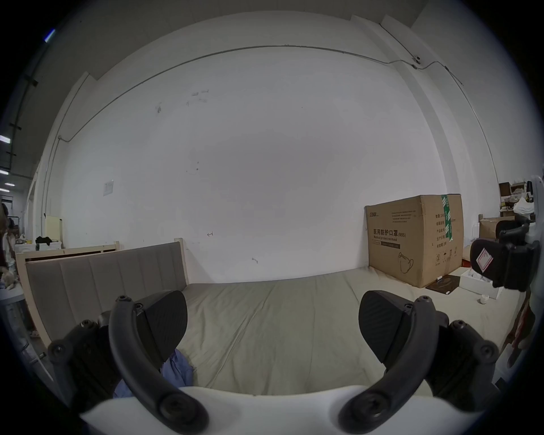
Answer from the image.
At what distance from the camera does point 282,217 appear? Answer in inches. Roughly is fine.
roughly 47 in
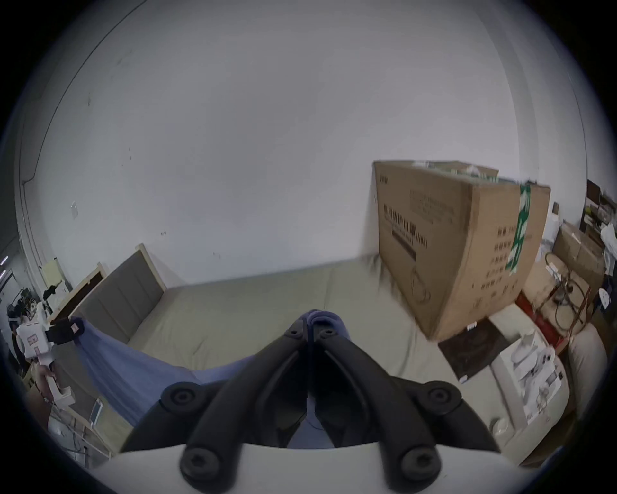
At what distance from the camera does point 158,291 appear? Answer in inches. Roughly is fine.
roughly 39 in
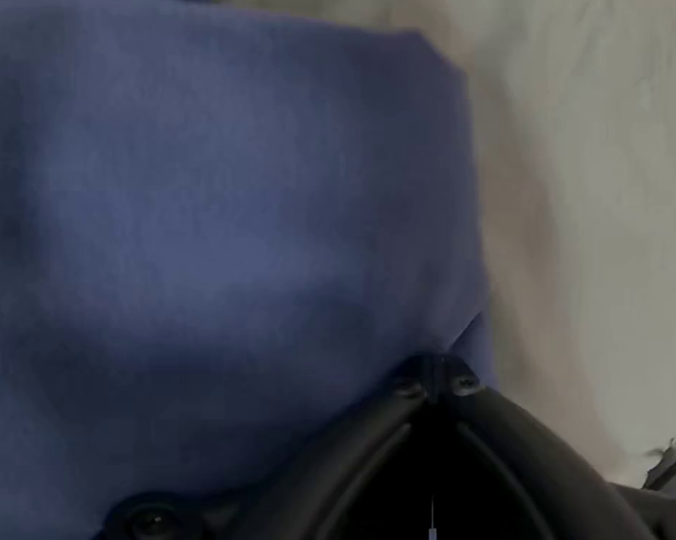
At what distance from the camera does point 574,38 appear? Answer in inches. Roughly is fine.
roughly 6 in
